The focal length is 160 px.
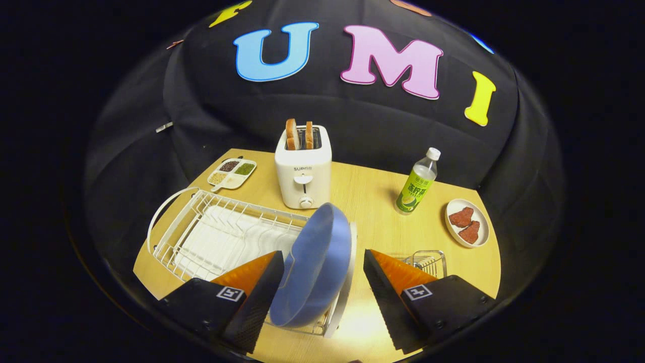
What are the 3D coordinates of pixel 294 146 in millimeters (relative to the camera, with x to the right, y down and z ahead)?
(-73, -107, 353)

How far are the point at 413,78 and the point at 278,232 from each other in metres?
0.65

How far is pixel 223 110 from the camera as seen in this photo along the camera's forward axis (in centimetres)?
52.1

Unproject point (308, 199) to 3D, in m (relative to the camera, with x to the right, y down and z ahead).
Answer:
(-0.044, 0.031, 0.378)

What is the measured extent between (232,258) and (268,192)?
234 mm

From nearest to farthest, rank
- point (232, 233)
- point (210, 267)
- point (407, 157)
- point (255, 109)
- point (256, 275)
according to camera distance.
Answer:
point (256, 275)
point (210, 267)
point (232, 233)
point (255, 109)
point (407, 157)

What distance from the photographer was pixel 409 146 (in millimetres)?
557

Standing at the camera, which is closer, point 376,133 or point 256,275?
point 256,275

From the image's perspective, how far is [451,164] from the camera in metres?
0.58

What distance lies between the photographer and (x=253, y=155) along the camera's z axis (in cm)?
60.4

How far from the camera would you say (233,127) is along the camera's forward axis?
23.44 inches

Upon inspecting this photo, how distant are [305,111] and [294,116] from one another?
46mm

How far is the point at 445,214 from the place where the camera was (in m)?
0.39

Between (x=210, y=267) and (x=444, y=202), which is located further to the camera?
(x=444, y=202)

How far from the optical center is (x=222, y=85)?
0.43 m

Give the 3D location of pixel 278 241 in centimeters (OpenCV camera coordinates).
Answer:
(-10.5, 13.2, 33.3)

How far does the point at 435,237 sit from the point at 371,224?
7.43 inches

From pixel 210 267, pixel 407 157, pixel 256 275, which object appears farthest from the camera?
pixel 407 157

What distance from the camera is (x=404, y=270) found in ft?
0.31

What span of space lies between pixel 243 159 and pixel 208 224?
342 millimetres

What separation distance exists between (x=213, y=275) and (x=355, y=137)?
2.102 ft

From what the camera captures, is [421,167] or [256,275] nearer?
[256,275]

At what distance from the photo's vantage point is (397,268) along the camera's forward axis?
0.330ft
